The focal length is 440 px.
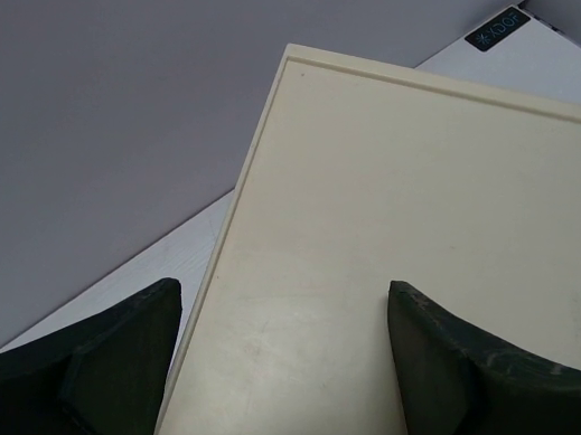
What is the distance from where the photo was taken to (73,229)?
0.332m

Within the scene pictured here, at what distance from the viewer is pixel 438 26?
20.16 inches

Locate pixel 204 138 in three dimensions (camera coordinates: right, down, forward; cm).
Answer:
(-7.0, -6.4, 36.4)

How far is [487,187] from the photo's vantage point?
0.172m

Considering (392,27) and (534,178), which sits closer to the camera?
(534,178)

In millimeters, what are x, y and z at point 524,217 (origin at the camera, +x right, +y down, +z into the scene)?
(89, 0, 166)

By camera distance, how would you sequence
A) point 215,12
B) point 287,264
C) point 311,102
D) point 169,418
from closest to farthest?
point 169,418
point 287,264
point 311,102
point 215,12

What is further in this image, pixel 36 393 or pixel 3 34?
pixel 3 34

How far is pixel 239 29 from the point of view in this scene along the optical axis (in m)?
0.308

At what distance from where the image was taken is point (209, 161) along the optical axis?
39.3cm

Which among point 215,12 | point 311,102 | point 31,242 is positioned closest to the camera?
point 311,102

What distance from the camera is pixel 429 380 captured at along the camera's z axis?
0.098 m

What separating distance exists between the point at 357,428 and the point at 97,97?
23.7cm

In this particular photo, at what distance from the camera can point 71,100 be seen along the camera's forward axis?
0.257m

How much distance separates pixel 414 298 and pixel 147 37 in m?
0.224

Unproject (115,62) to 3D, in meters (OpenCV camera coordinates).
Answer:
(-0.101, -0.090, 0.260)

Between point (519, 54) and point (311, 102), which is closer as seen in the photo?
point (311, 102)

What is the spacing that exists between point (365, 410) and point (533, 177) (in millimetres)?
114

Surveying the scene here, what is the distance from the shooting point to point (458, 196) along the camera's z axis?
0.557 ft

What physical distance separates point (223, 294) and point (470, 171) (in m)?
0.108

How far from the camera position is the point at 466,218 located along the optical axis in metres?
0.165

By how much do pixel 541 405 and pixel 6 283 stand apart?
360 millimetres

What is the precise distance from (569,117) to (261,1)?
0.209 m
